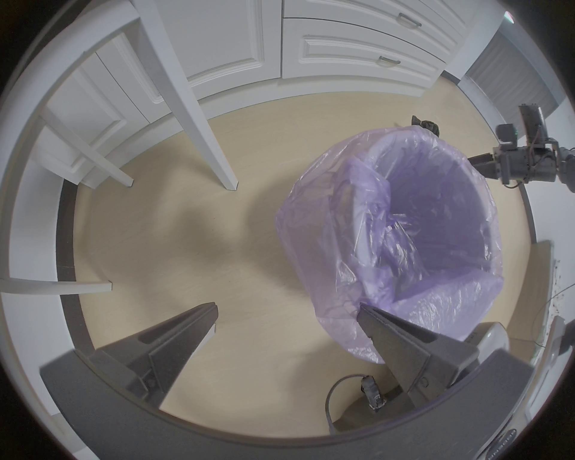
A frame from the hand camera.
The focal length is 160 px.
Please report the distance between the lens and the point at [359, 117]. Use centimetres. ~42.3 centimetres
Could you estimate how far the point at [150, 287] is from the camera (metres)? ~0.299 metres
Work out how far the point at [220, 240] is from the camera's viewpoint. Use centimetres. ~33.0 centimetres
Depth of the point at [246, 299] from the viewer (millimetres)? ~307 millimetres
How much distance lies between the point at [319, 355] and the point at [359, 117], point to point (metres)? ~0.699 metres
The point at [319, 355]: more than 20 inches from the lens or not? nope
